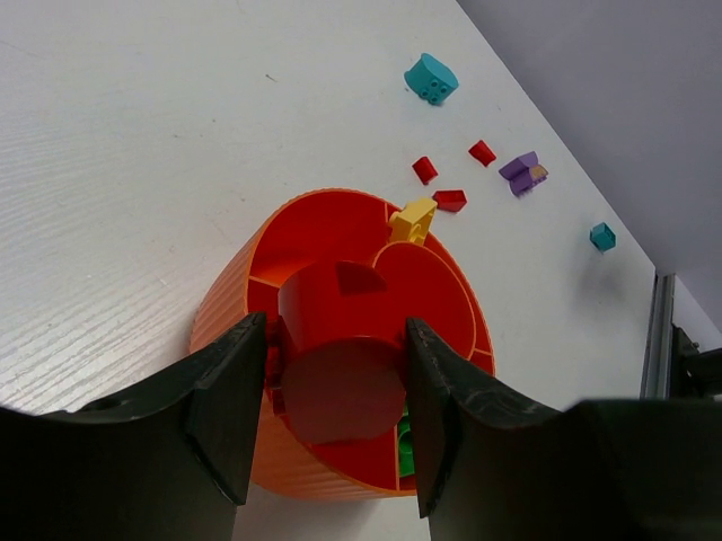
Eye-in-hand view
Q: Depth estimate for the point at [192, 162], please. I need it in centimeters. Answer in JSON.
A: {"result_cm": 30}
Q: By what amount is the point at [524, 58] deeper than the point at [119, 65]? I need it in centimeters. Answer in JSON.
A: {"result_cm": 55}
Q: Checking: how far is the point at [75, 58] from my camera right now? I need it in centimeters. Answer in JSON.
A: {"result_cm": 28}
Q: How far back from the lens is the point at [344, 68]? I need it in centimeters. Answer in JSON.
A: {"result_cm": 47}
Q: Am I right that the point at [417, 352] is closer to the camera than the point at [264, 408], or not? Answer in JSON.
A: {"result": true}
